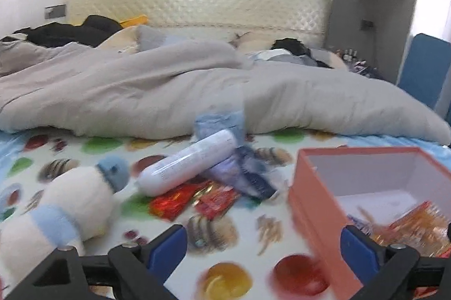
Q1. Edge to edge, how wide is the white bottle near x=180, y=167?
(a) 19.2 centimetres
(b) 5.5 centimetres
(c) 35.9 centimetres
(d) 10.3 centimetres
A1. b

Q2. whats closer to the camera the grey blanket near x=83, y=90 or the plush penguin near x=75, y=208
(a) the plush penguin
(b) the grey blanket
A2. a

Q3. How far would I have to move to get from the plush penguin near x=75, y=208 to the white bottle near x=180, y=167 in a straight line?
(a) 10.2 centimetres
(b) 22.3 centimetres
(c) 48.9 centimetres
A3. b

